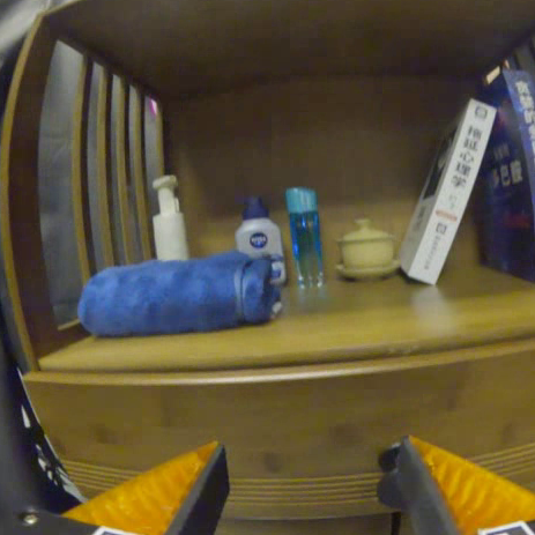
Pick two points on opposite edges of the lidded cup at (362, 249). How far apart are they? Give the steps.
Physical span ≈ 7.3 cm
Opposite edges: (339, 249), (396, 249)
Apparent span = 396 - 339 = 57 px
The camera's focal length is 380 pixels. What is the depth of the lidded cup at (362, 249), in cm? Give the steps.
Depth = focal length * physical span / apparent span = 380 * 7.3 / 57 = 48.7 cm
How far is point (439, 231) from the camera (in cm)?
39.1
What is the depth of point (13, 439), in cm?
48.1
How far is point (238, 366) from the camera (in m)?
0.231
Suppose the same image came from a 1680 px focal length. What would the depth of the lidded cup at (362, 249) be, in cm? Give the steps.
Depth = focal length * physical span / apparent span = 1680 * 7.3 / 57 = 215.2 cm
